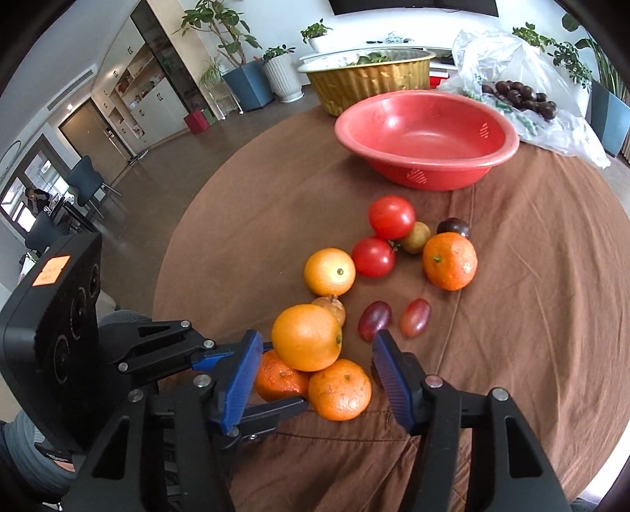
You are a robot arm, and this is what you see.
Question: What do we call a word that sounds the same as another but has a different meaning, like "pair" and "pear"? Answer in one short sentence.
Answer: It is called a homophone.

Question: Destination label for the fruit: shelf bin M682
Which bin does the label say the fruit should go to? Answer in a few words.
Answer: Shelf bin M682.

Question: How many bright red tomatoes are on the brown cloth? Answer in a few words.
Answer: Two tomatoes.

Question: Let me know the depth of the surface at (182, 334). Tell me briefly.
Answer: About 15.2 centimetres.

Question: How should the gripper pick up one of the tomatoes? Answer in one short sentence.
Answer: Close the jaws gently around its sides so the soft skin doesn't split.

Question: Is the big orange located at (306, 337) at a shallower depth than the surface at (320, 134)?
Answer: Yes

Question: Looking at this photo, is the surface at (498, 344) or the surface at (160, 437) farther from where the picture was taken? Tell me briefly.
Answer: That would be the surface at (498, 344).

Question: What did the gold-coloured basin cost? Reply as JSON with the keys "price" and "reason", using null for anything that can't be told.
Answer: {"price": null, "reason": "The photo doesn't show what the basin cost."}

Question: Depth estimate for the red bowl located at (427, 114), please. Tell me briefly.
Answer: Roughly 24.3 centimetres from the viewpoint.

